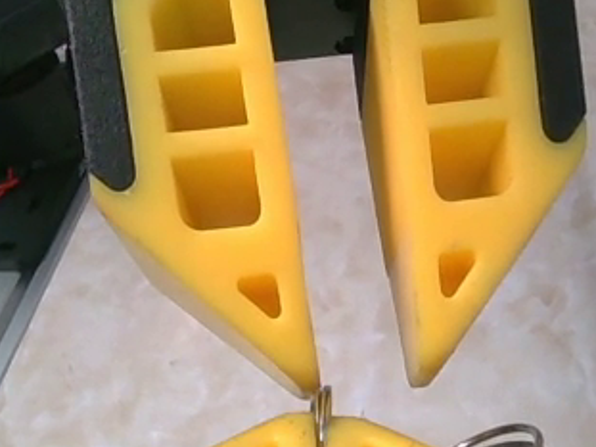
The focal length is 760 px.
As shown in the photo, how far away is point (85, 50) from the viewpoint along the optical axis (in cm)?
9.8

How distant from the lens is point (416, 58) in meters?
0.10

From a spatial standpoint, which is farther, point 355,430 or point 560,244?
point 560,244

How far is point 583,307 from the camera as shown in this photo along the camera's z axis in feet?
1.18

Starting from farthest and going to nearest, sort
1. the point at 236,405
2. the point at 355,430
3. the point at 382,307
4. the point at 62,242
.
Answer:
the point at 62,242 → the point at 382,307 → the point at 236,405 → the point at 355,430

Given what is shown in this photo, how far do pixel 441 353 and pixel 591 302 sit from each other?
0.952ft

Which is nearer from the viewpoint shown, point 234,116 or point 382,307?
point 234,116

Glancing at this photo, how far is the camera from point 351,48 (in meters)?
0.16

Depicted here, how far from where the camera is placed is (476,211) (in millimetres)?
97

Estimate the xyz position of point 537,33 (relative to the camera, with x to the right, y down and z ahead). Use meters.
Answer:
(0.032, -0.025, 0.098)

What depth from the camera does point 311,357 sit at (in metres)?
0.10

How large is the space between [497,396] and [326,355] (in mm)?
79

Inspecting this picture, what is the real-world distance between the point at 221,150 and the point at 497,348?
27.9cm

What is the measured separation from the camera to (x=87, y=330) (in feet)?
1.27

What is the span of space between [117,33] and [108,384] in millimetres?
289

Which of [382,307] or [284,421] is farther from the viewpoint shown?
[382,307]

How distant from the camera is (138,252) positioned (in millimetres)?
100

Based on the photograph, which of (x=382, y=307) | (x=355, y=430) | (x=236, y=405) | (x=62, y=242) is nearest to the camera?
(x=355, y=430)

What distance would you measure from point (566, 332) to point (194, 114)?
0.29m

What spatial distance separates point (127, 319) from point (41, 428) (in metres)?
0.07

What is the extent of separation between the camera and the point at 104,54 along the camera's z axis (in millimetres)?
98

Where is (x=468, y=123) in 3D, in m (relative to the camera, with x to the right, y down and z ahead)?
(0.022, -0.013, 0.097)

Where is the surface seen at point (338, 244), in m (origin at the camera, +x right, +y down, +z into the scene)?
(0.022, 0.011, 0.408)
